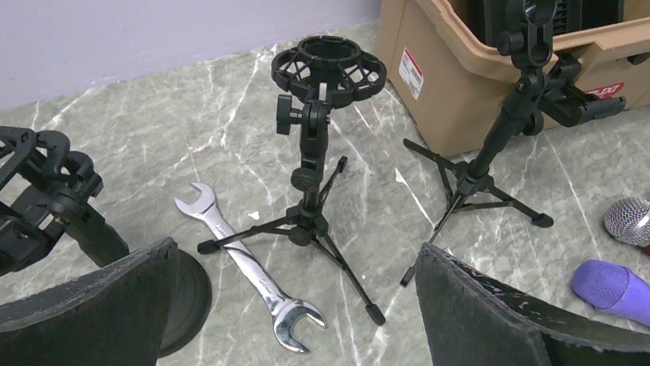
> Does the wrench at [289, 309] appear on the left or right relative to the tool tip?
For the wrench at [289, 309], it's left.
> How far are the pincers' tips from the stand at [332, 74]?
Looks like 20.6 centimetres.
> How far to the left or right of where the gripper is pointing is the purple microphone at [605, 283]?
28.3 centimetres right, more or less.
> Ignoring left-right and up-down, how far ahead of the fingers along the approach axis is the purple microphone at [605, 283]?
Roughly 10.0 centimetres.
